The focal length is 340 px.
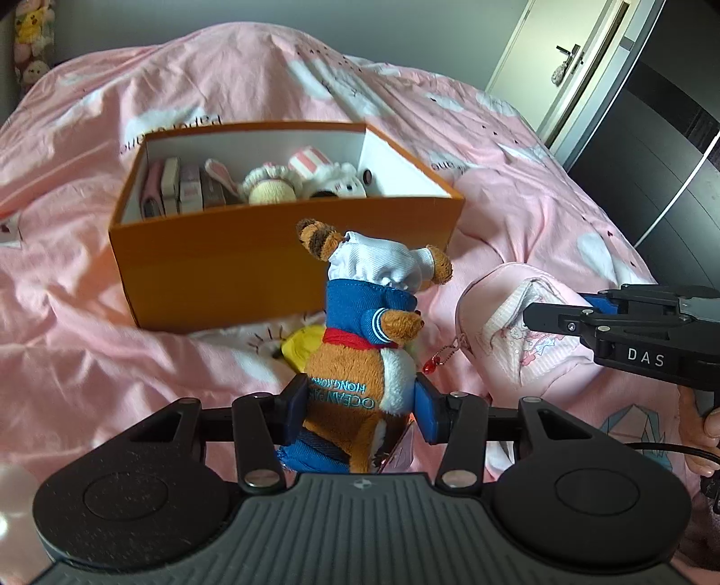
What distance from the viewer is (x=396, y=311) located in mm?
139

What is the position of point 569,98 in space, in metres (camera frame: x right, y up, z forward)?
(1.325, 1.292, 1.547)

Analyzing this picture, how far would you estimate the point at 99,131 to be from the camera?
1.170 ft

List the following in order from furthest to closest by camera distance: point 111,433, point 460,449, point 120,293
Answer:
point 120,293 → point 111,433 → point 460,449

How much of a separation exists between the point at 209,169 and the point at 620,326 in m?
0.40

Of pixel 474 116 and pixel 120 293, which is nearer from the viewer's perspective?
pixel 120 293

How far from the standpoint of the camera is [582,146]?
169.7 cm

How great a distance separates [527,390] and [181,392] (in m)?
0.25

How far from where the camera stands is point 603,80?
4.406ft

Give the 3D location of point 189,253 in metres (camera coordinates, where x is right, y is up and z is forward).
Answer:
(-0.121, 0.034, 0.214)

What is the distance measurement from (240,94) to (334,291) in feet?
1.63

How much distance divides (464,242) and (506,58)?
2.61 m

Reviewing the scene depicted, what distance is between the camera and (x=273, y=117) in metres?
0.48

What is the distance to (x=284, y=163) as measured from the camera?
410 millimetres

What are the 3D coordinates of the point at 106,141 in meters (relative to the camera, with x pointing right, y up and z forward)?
(-0.399, 0.249, 0.368)

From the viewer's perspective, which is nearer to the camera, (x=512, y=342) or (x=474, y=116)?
(x=512, y=342)

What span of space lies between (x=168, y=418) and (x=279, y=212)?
0.569 feet

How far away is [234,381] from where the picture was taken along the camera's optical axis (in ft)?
0.85

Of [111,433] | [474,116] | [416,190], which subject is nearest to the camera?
[111,433]

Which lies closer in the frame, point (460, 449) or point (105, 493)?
point (105, 493)

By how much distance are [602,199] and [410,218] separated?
6.950 feet

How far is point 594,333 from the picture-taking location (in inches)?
5.88

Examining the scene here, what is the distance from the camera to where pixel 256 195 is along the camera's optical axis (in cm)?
32.7
